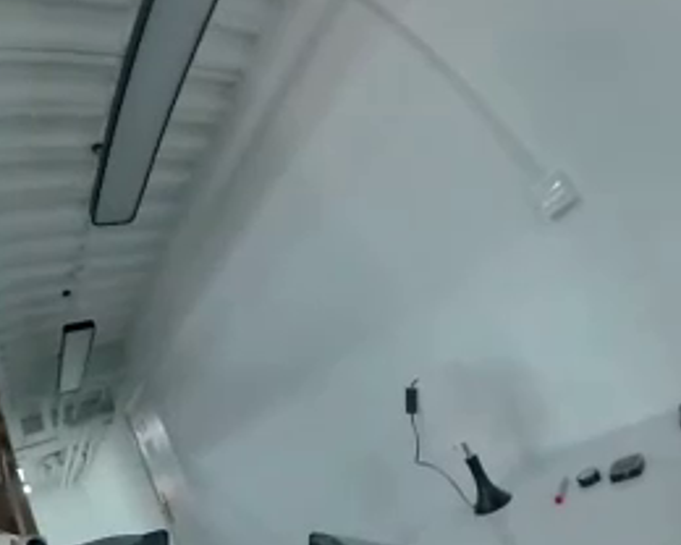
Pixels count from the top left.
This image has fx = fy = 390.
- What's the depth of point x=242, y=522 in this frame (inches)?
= 77.5
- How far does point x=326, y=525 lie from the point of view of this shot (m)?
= 1.538
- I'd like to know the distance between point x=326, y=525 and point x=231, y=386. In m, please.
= 0.826
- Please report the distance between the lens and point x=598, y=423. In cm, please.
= 91.9
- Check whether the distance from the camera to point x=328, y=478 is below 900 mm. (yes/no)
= no
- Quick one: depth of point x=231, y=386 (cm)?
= 189.3
